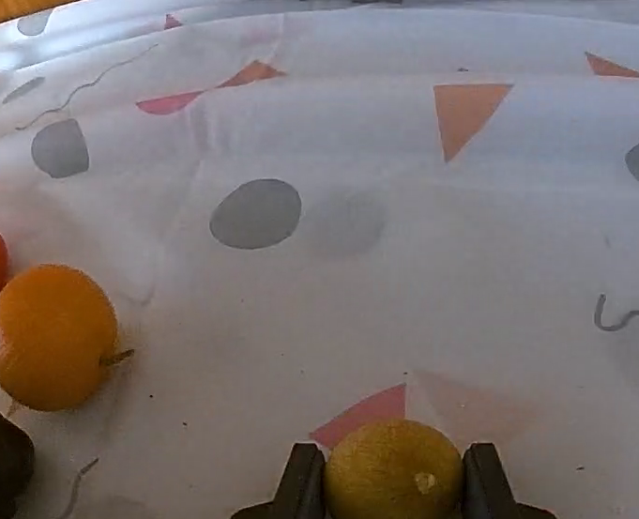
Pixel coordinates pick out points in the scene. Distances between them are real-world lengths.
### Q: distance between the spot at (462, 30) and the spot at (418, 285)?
14.9 centimeters.

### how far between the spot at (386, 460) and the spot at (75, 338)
8.2 centimeters.

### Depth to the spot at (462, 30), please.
24.7 centimeters.

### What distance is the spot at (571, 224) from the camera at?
16.2 centimeters.

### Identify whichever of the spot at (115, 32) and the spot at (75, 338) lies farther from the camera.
The spot at (115, 32).

